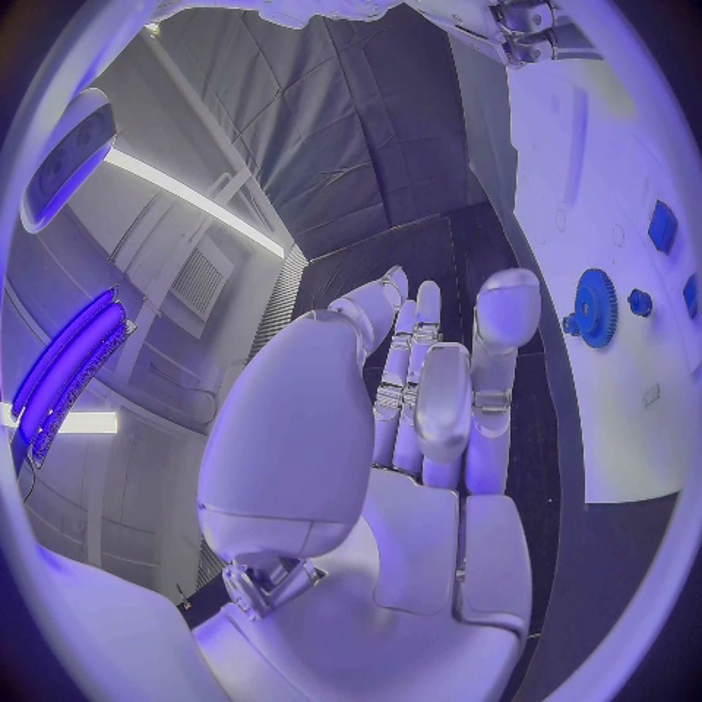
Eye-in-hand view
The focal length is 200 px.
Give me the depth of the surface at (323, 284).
about 1.268m
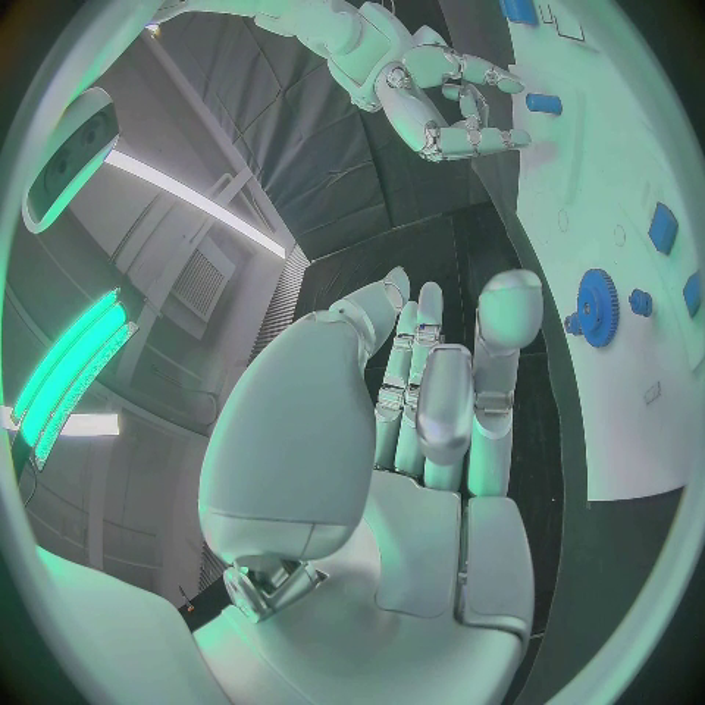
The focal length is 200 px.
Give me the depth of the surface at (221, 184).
about 1.462m
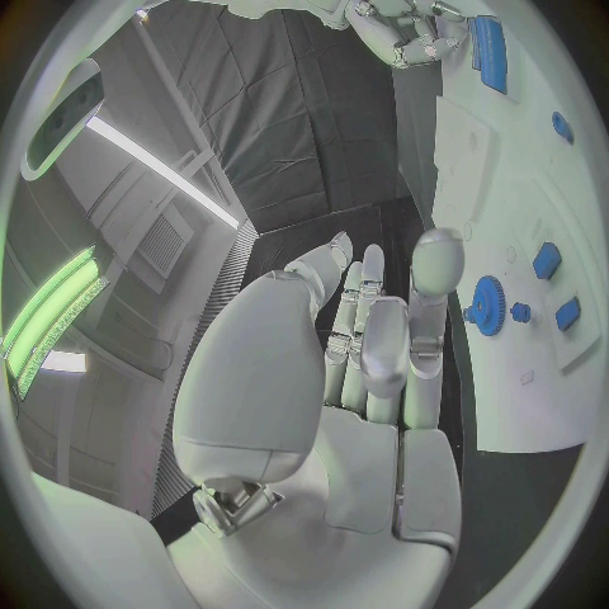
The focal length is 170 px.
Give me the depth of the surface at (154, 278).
about 1.234m
